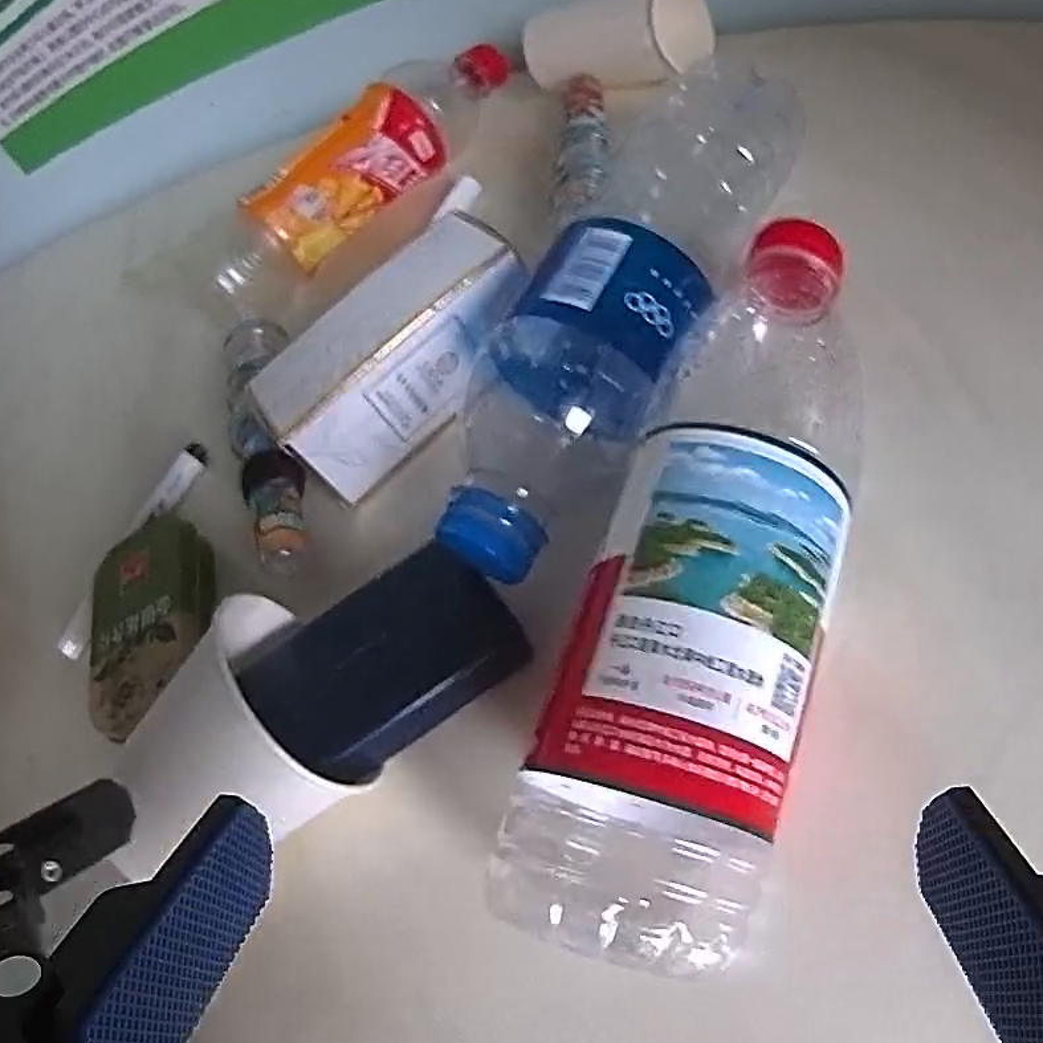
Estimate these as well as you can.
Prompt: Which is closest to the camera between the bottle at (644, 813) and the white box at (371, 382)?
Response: bottle

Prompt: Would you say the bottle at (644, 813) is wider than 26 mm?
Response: yes

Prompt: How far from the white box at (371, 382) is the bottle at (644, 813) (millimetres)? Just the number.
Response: 196

